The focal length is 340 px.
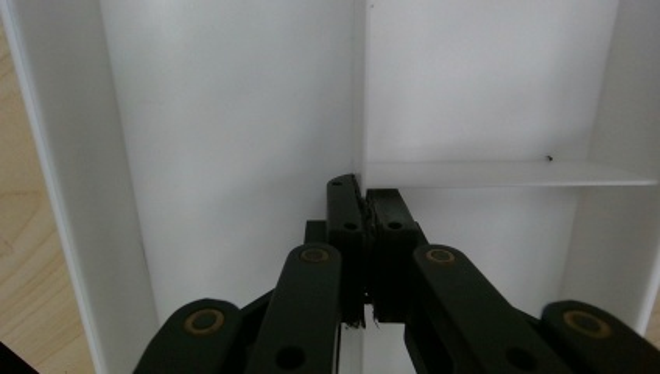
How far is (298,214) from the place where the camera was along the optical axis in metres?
0.116

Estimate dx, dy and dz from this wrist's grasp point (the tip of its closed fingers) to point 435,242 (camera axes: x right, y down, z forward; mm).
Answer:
(27, 12, 5)

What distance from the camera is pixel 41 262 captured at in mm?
122

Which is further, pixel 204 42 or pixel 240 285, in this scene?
pixel 240 285

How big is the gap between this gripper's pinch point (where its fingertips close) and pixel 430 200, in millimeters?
24

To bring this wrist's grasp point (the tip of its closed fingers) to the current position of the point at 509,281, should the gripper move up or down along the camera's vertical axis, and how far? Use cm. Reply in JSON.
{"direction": "down", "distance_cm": 2.7}

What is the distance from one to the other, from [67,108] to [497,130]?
0.406ft

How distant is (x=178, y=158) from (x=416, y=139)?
0.078 metres

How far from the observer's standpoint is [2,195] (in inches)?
4.51

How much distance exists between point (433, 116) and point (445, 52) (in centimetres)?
1.9

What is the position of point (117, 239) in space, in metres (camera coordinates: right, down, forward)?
(-0.068, 0.017, 0.107)

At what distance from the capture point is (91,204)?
3.80 inches

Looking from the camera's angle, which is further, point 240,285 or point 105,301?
point 240,285

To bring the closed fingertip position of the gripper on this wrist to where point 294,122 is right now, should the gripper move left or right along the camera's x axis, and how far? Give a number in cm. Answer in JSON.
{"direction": "left", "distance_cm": 2.1}

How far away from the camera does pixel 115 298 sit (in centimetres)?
10.6

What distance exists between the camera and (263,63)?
102 millimetres

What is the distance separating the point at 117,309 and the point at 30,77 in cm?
7.1

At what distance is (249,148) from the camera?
0.109 metres

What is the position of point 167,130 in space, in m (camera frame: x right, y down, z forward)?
(-0.052, -0.018, 0.108)

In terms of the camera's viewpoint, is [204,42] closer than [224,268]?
Yes

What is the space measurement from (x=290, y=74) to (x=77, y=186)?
67 millimetres

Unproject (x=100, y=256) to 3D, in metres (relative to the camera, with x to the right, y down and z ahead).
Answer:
(-0.069, 0.021, 0.100)

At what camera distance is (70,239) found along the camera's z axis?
0.295ft

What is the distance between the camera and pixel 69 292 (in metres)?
0.125
